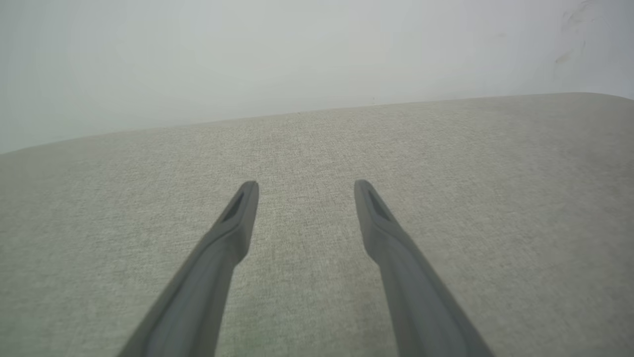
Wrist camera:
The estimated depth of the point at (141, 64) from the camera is 41 cm.
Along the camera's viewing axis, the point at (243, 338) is 11 cm out.
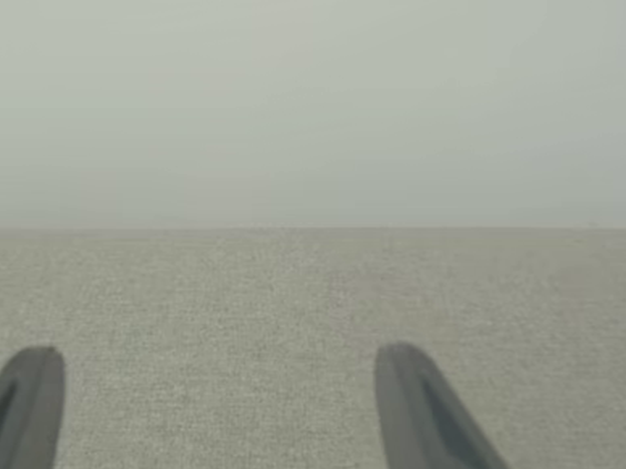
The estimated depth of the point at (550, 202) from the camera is 69 cm.
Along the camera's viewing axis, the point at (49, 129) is 66 cm out.
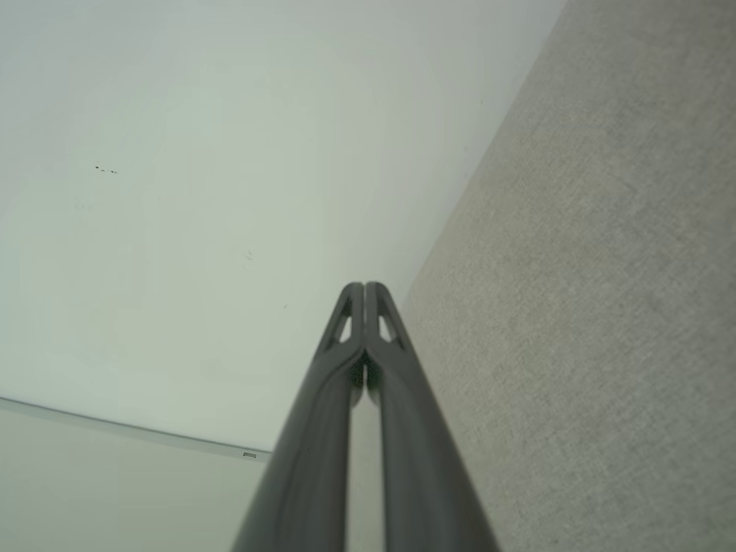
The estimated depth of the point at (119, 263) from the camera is 72 cm.
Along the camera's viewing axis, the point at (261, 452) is 112 cm out.
